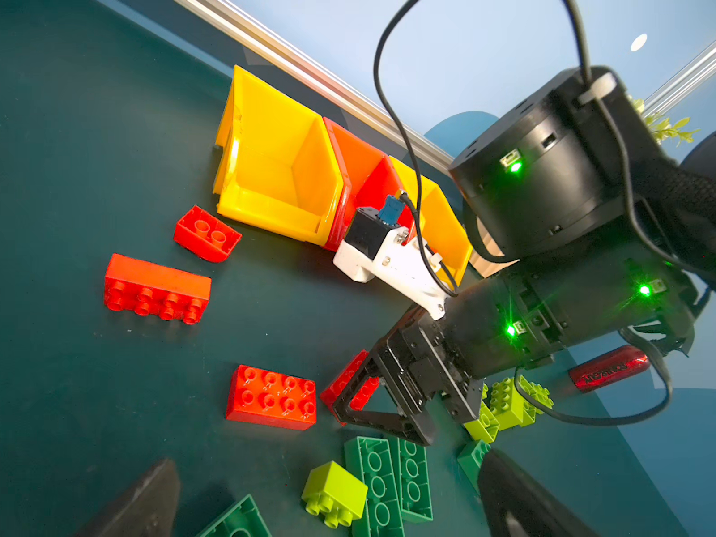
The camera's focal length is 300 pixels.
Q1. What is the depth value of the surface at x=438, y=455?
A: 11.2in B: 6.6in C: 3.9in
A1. A

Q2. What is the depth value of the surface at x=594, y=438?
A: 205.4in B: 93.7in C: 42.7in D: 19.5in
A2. D

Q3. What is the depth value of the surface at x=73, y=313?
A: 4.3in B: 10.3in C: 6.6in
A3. C

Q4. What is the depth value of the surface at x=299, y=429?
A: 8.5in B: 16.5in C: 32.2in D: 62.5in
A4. A

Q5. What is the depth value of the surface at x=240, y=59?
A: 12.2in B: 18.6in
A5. B

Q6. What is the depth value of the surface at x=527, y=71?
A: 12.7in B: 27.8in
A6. B

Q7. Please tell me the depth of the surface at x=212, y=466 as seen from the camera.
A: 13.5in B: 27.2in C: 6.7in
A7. C

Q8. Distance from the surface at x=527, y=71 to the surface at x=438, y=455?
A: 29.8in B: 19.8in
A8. A

